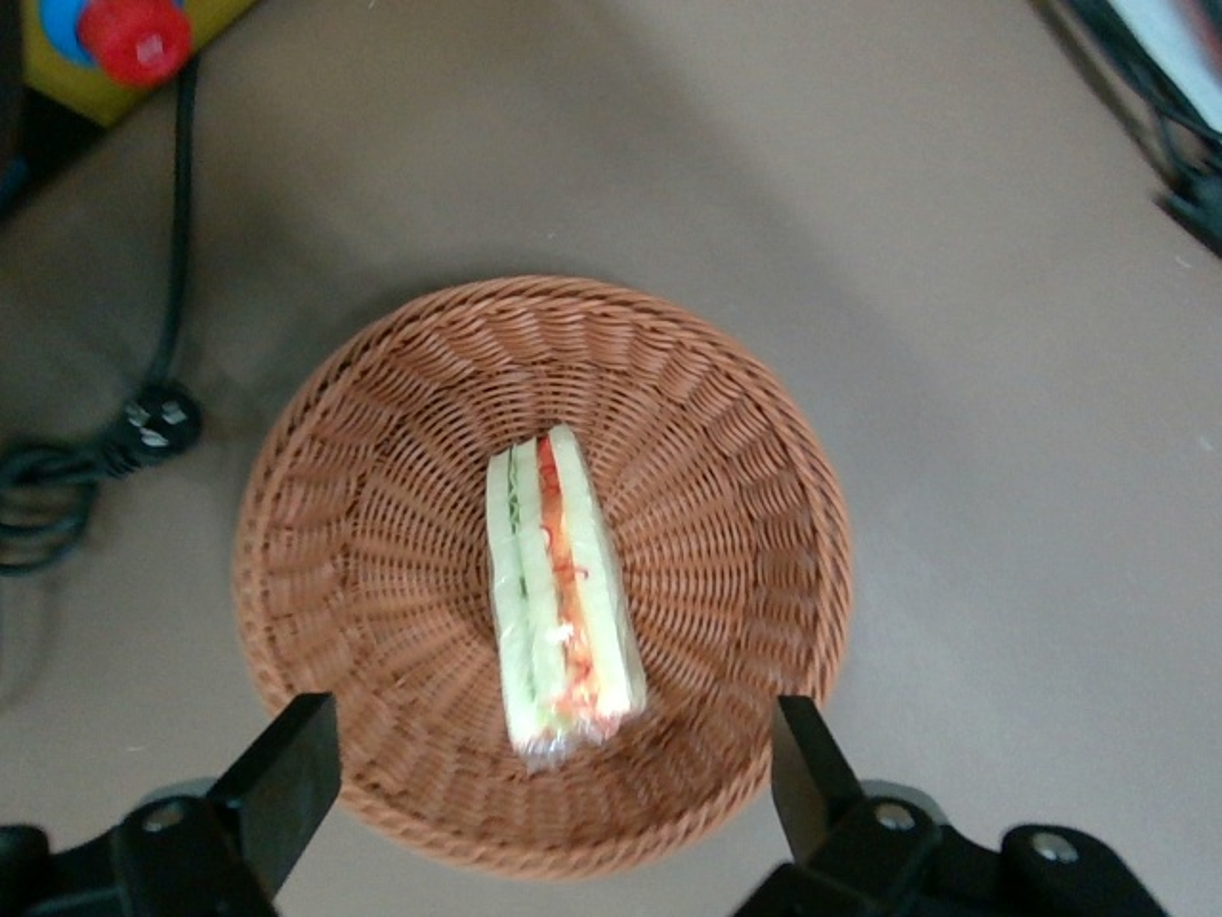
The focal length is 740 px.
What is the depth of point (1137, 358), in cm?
40.5
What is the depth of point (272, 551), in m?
0.348
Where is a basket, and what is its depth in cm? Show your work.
Location: (363, 554)
Edges: (360, 335), (733, 812)
Size in pixels = sqrt((733 - 360)^2 + (812 - 335)^2) = 606 px
Physical size: about 28.8 cm
Distance = focal length * physical size / size in pixels = 740 * 28.8 / 606 = 35.2 cm
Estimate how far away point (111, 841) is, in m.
0.100
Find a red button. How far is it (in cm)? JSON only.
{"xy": [138, 39], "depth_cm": 30.0}
